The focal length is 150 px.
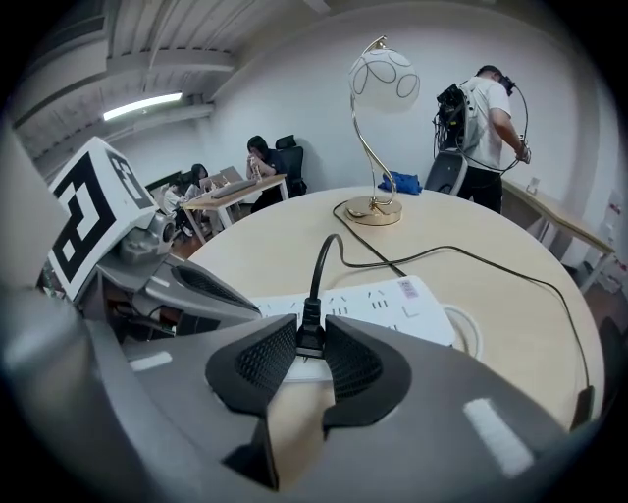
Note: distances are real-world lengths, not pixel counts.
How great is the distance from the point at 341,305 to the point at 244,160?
9.429ft

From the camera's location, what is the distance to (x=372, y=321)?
0.127 metres

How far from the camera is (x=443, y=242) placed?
23.8 centimetres

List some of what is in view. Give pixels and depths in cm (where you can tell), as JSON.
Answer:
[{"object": "person", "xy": [486, 108]}, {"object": "gold lamp", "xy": [386, 86]}, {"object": "strip", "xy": [383, 295], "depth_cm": 14.8}, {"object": "black cord", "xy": [319, 267]}]

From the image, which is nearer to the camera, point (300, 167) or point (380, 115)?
point (380, 115)

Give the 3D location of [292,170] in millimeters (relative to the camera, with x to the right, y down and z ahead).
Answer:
(-260, -925, 1677)

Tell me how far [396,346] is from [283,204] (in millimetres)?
533

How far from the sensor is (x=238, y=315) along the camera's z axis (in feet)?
0.341

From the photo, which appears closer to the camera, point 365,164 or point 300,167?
point 365,164

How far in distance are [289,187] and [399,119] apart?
134.4cm

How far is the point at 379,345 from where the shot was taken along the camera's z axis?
6.4 centimetres

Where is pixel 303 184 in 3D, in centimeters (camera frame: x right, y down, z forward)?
(-13.3, -78.1, 177.1)

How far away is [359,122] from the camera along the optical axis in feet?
3.963

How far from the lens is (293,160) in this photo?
5.389 ft

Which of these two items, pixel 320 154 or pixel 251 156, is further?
pixel 320 154

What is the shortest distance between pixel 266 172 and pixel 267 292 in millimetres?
1407

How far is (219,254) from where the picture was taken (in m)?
0.312

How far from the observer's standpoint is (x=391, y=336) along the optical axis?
0.072 m
